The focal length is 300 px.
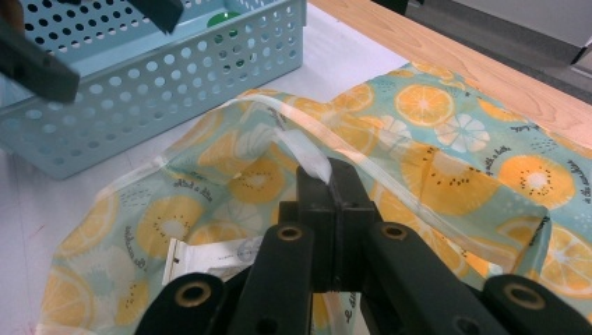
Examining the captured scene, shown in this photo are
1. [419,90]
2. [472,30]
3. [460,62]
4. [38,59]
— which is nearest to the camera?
[38,59]

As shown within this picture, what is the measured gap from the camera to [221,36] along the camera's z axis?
25.6 centimetres

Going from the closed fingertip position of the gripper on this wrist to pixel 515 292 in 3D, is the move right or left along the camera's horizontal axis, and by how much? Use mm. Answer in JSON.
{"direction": "right", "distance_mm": 32}

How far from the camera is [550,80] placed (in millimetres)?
1221

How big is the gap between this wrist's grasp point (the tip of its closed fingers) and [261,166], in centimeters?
7.3

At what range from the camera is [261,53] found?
11.57 inches

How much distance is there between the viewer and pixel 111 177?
0.871 feet

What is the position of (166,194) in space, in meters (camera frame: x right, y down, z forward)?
(-0.084, 0.018, 0.198)

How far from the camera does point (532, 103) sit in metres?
0.307

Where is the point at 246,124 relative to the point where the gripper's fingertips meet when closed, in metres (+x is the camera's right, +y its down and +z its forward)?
(-0.035, -0.029, 0.051)

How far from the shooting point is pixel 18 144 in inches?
8.77

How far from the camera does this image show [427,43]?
0.385 metres

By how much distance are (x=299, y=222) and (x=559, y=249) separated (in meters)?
0.209

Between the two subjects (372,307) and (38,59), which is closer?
(372,307)

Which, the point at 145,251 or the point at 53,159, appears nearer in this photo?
the point at 145,251

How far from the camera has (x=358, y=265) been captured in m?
0.080

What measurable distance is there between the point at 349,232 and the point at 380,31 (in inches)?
15.78

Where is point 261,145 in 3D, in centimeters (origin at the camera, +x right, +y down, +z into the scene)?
(-1.8, -1.2, 16.6)

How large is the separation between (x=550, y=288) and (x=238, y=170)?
20.5 cm

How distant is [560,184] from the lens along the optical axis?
21.5 centimetres

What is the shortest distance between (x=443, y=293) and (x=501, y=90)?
1.152 ft

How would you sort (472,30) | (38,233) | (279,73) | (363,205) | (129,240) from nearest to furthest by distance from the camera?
(363,205), (129,240), (38,233), (279,73), (472,30)

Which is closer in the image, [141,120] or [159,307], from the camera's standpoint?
[159,307]

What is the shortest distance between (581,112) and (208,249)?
1.204 feet

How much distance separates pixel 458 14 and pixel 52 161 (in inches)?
71.60

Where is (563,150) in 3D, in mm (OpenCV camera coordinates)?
(202, -13, 228)

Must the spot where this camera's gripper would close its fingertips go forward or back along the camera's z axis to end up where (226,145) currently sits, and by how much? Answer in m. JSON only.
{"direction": "forward", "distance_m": 0.060}
